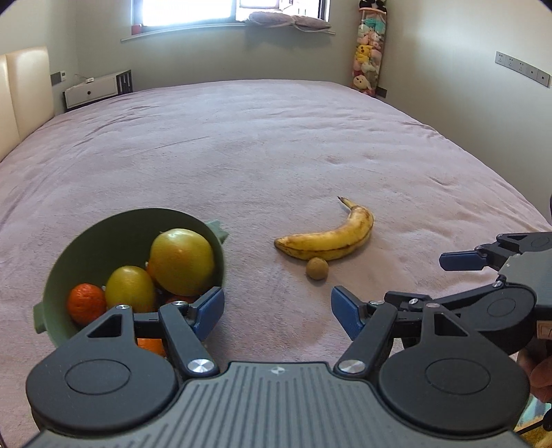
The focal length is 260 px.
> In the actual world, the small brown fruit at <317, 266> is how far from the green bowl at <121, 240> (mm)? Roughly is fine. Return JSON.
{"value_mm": 243}
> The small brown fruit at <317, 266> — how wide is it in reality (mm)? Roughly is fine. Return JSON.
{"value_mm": 27}
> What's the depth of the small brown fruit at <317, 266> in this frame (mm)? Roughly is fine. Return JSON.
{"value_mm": 305}
